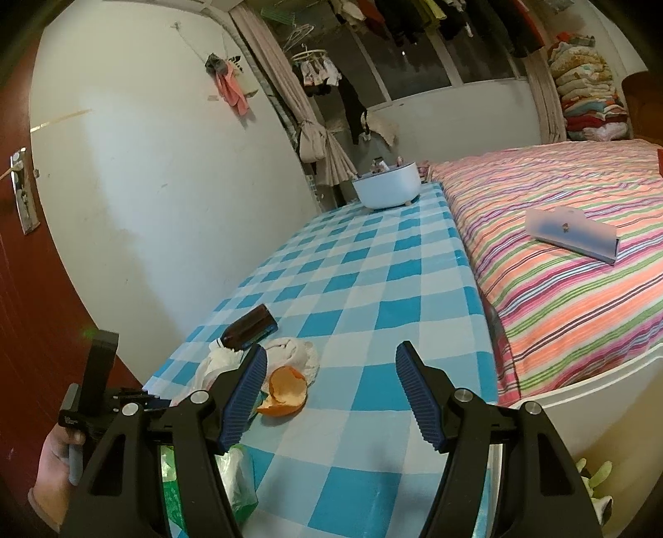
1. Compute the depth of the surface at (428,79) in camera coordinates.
around 184.2cm
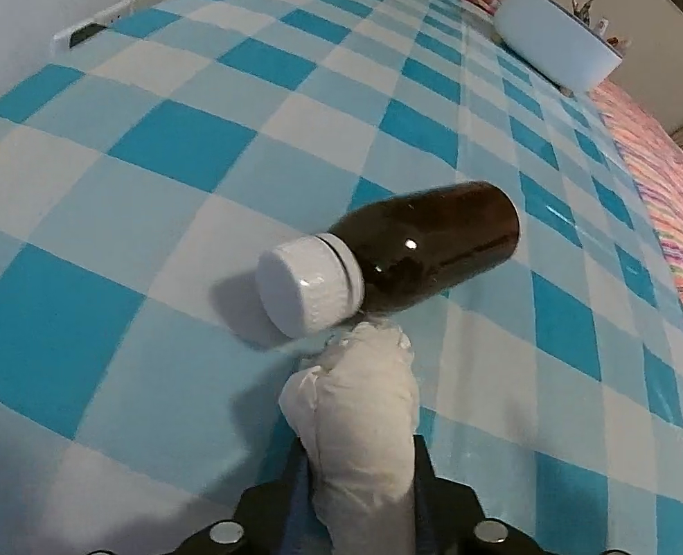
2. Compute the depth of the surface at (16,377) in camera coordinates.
around 10.4cm
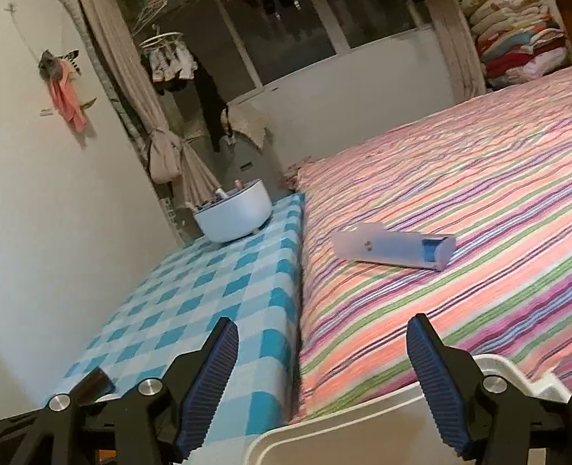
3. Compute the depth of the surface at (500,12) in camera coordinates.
around 165.1cm
